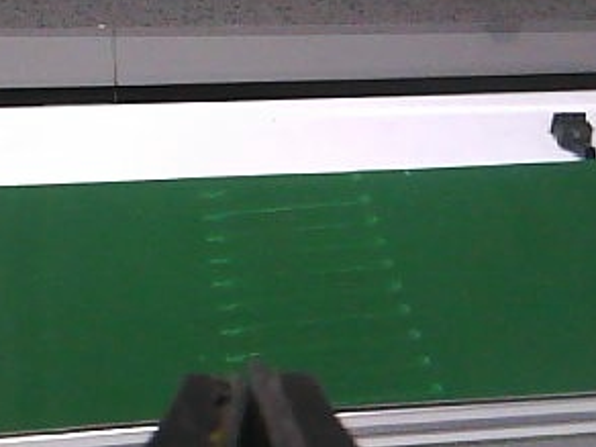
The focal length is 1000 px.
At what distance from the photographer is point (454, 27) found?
652 mm

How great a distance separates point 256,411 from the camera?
0.364 ft

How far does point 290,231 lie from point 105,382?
119 mm

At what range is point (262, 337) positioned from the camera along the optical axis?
0.400 m

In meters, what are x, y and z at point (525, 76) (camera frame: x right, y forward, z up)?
(0.155, 0.695, 0.101)

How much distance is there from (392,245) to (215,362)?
106mm

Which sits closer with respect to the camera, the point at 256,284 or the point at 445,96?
the point at 256,284

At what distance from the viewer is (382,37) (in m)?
0.654

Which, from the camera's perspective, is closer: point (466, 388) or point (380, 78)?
point (466, 388)

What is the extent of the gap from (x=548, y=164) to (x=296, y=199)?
5.12 inches

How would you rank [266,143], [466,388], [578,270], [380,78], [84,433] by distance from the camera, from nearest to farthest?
[84,433] → [466,388] → [578,270] → [266,143] → [380,78]

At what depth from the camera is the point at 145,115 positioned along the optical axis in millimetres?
642

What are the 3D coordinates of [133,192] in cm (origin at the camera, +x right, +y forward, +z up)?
(-7.7, 46.6, 1.4)

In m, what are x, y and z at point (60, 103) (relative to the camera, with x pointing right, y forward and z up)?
(-0.157, 0.651, 0.079)

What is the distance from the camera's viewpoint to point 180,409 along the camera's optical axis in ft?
0.347

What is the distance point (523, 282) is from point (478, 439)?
7.7 centimetres

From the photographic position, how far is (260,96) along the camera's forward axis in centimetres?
67.1

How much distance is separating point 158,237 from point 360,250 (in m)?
0.090

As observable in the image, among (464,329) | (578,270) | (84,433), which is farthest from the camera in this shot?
(578,270)

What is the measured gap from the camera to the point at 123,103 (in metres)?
0.657

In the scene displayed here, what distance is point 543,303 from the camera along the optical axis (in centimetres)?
42.6

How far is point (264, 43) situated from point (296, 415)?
0.557m

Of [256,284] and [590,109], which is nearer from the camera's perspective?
[256,284]
